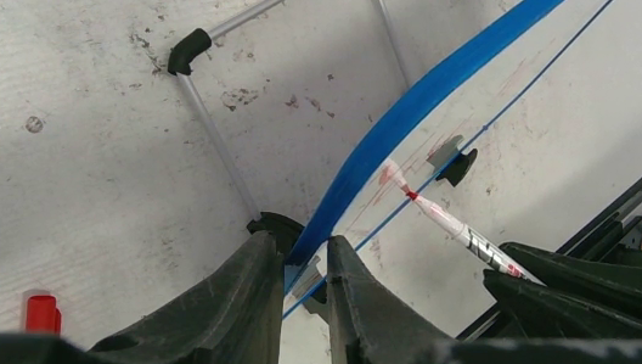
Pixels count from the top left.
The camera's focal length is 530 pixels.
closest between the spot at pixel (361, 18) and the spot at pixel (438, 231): spot at pixel (361, 18)
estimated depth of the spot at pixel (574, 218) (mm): 542
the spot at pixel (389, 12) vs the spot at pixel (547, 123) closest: spot at pixel (389, 12)
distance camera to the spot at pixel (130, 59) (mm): 244
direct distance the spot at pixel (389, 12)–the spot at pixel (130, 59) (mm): 181
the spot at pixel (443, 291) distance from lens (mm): 405
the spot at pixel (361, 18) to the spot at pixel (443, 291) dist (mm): 212
